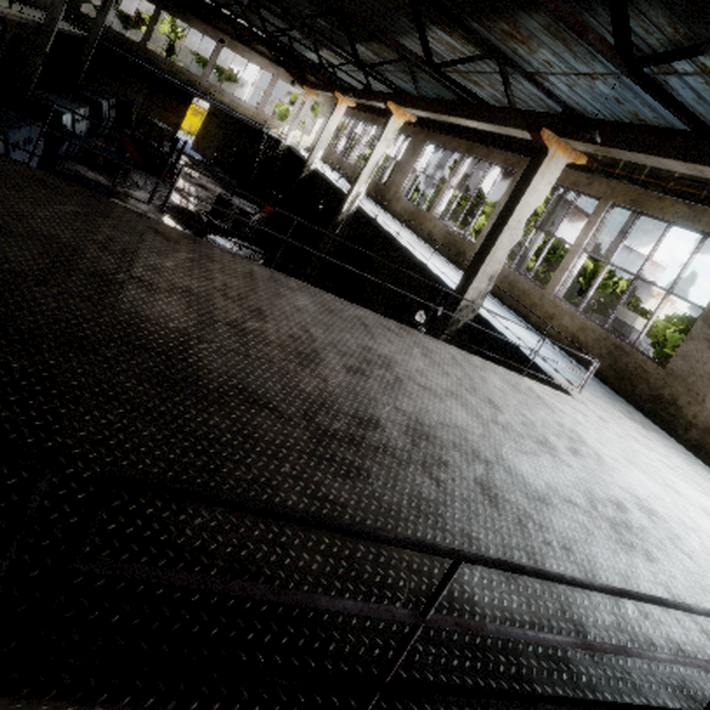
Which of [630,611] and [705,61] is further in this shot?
[705,61]

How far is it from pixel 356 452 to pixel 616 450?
4661 millimetres

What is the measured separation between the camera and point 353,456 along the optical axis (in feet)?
11.8

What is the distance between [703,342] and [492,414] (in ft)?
20.2

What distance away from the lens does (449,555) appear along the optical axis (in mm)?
1857

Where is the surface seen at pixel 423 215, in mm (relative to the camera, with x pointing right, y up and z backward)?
(2665, 5453, -20965)

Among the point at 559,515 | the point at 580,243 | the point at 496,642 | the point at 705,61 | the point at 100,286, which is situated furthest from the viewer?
the point at 580,243

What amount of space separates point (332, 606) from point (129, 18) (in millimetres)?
44640

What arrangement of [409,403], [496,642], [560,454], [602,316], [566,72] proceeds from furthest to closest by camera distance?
[602,316], [566,72], [560,454], [409,403], [496,642]

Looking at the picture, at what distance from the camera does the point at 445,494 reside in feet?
12.3

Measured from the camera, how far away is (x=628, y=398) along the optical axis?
1063 centimetres

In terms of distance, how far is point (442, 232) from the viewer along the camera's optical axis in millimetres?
19183

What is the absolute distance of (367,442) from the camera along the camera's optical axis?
3.84 m

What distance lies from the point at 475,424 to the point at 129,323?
309 cm

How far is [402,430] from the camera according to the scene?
429 cm

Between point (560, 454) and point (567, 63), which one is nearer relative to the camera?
point (560, 454)

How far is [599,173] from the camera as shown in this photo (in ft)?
42.5

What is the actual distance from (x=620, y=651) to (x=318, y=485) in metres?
1.54

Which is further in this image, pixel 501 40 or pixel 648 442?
pixel 501 40

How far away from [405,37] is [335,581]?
1775 centimetres

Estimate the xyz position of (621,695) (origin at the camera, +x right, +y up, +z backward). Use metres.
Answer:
(1.29, -1.60, -2.86)

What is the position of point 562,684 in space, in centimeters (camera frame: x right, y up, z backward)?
(95, -147, -272)

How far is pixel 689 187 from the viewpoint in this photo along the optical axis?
34.6 feet
